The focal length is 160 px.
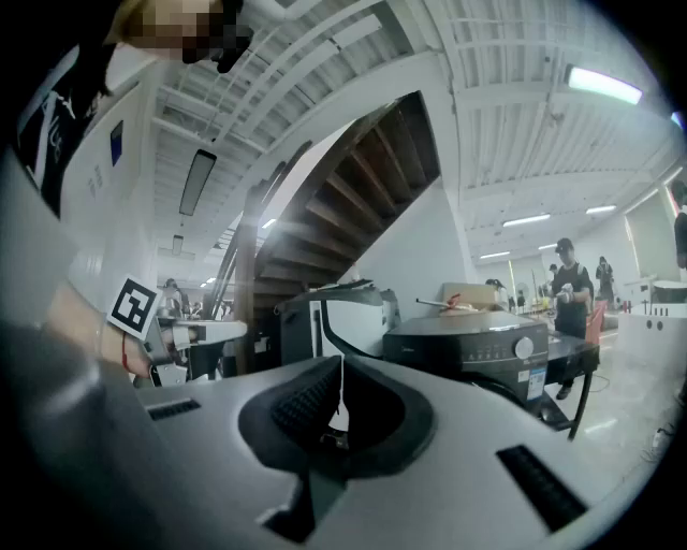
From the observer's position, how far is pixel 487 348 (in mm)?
380

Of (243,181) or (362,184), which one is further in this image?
(243,181)

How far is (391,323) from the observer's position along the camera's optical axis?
1.53 m

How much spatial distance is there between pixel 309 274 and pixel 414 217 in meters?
1.59

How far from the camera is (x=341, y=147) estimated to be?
1.05 m

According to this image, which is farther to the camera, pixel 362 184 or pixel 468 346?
pixel 362 184

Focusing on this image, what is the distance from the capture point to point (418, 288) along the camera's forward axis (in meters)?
1.94

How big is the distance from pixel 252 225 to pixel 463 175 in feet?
8.72

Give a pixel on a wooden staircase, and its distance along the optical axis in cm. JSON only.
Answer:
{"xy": [354, 193], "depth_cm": 151.5}

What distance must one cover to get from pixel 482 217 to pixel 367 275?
3174 mm

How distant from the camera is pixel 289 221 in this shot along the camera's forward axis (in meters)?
1.34

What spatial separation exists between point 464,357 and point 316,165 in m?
1.52

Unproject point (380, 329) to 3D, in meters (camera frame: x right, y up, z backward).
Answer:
(0.213, -0.316, -0.911)

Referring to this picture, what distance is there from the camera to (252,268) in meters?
1.52

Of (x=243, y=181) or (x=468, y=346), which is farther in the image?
(x=243, y=181)

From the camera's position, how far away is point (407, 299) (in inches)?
78.39

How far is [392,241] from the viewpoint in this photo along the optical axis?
2124mm

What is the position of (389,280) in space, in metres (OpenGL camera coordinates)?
(0.601, -0.073, -2.119)
